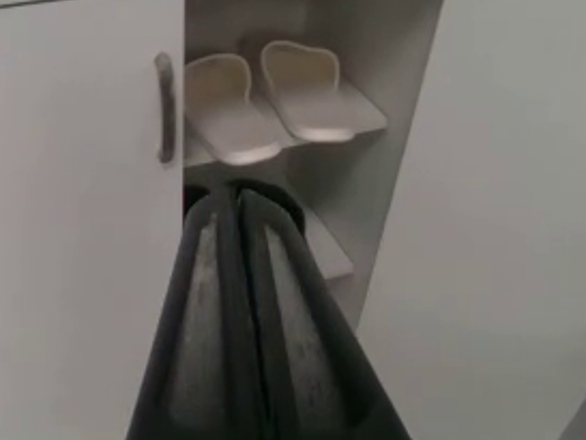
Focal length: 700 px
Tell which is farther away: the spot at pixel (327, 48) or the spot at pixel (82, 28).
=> The spot at pixel (327, 48)
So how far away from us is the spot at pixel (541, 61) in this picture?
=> About 0.554 m
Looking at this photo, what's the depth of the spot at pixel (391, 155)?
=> About 0.686 m
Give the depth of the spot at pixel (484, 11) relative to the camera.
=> About 0.545 m
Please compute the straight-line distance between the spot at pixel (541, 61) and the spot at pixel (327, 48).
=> About 0.259 m
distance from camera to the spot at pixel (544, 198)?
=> About 0.621 m
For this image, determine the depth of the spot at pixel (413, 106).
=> About 0.629 m
